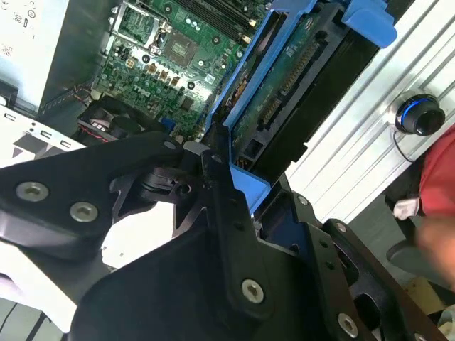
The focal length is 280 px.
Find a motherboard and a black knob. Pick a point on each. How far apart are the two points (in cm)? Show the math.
Motherboard: at (174, 51), depth ≈ 40.3 cm
Black knob: at (421, 117), depth ≈ 41.8 cm
Difference in the image plane ≈ 37.8 cm
Depth difference = 41.8 − 40.3 = 1.5 cm
Total distance = √(difference in the image plane² + depth difference²) = √(37.8² + 1.5²) = 37.8 cm
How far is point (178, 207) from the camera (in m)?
0.107
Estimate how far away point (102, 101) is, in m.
0.369
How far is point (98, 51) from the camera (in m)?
0.393
